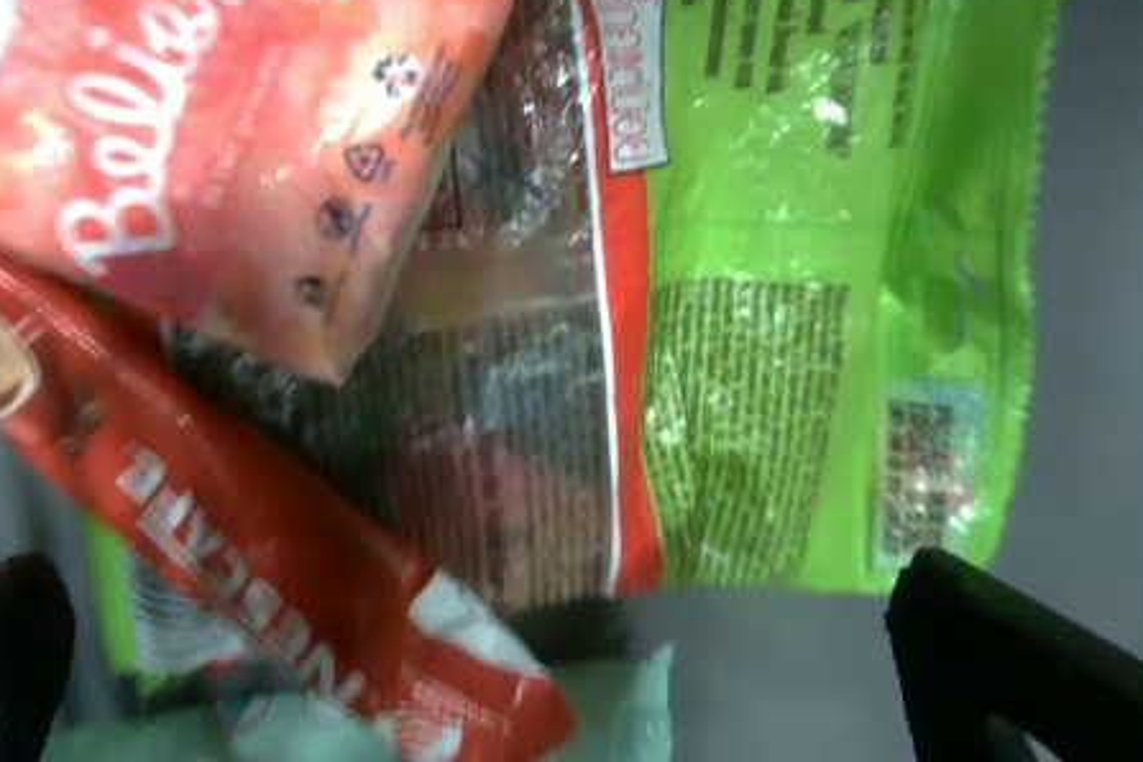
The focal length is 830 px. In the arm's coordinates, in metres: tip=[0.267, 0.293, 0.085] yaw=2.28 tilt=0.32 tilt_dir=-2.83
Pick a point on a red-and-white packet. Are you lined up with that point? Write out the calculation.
Red-and-white packet: at (389, 637)
Going straight down, the gripper lands at: (449, 480)
Error right in the picture ~ -0.009 m
Error up in the picture ~ -0.017 m
Picture right, in the arm's axes = (cos(yaw), sin(yaw)) = (cos(2.28), sin(2.28)) = (-0.651, 0.759)
Picture up, in the arm's axes = (-sin(yaw), cos(yaw)) = (-0.759, -0.651)
Move = error right * picture right + error up * picture up = -0.009 * (-0.651, 0.759) + (-0.017) * (-0.759, -0.651) = (0.019, 0.004) m
Target = tip + move = (0.267, 0.293) + (0.019, 0.004) = (0.286, 0.297) m
Length of the move = sqrt(0.019**2 + 0.004**2) = 0.019 m
Lined up (within 0.02 m)? 0.019 < 0.02, so yes
